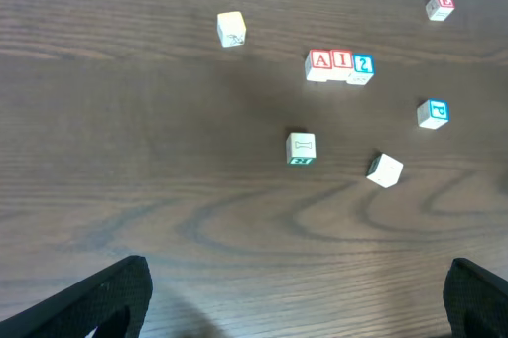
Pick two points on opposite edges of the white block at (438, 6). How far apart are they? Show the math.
Physical size ~ 4.3 cm
Edge pixels: (426, 6), (453, 6)
Size in pixels = 453 - 426 = 27 px
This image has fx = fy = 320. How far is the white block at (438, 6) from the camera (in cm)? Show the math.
Depth = focal length * physical size / size in pixels = 320 * 4.3 / 27 = 51.0 cm
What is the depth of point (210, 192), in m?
0.372
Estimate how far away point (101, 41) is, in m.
0.395
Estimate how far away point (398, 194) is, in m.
0.429
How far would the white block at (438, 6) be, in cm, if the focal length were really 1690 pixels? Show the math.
Depth = focal length * physical size / size in pixels = 1690 * 4.3 / 27 = 269.1 cm
